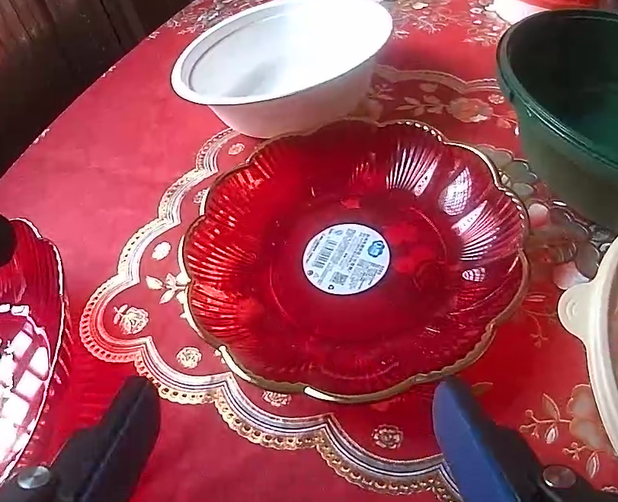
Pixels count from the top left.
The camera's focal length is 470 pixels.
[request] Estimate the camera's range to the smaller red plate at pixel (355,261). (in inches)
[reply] 9.3 inches
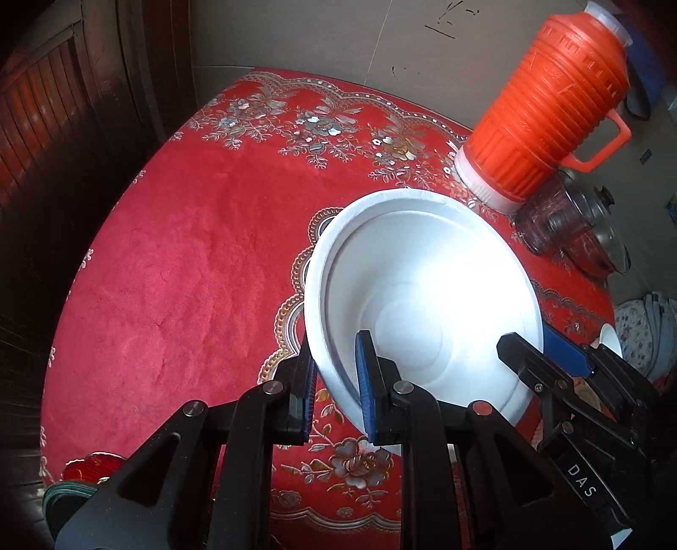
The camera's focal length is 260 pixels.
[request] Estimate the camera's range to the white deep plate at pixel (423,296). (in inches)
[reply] 6.7 inches
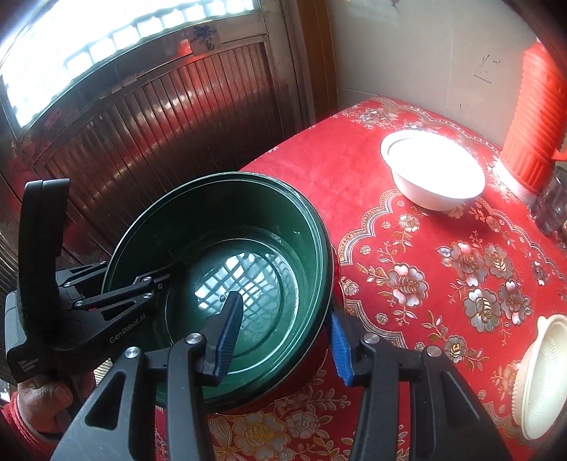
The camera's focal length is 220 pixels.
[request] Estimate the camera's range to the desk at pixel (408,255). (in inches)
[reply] 8.1 inches
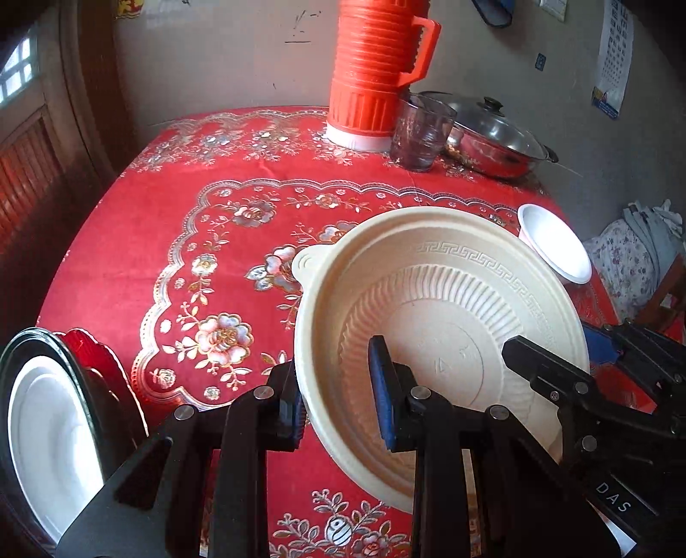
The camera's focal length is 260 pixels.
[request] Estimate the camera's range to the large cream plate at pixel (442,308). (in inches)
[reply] 6.0 inches
